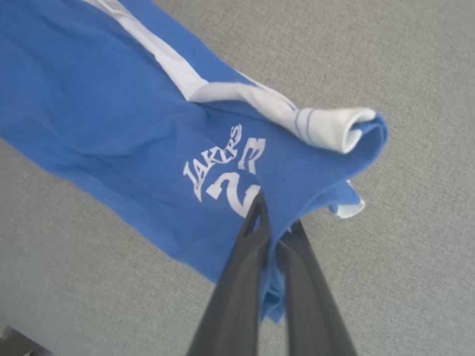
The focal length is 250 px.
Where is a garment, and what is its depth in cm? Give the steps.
Location: (57, 78)
Edges: (105, 203), (189, 32)
Size in pixels = √((189 − 105)² + (203 − 32)²) = 191 px
True size ≈ 14.9 cm
Distance from the camera = focal length × true size ÷ size in pixels = 250 × 14.9 ÷ 191 = 19.5 cm
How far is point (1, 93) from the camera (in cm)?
17.7
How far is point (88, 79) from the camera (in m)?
0.179
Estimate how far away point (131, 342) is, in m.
0.183
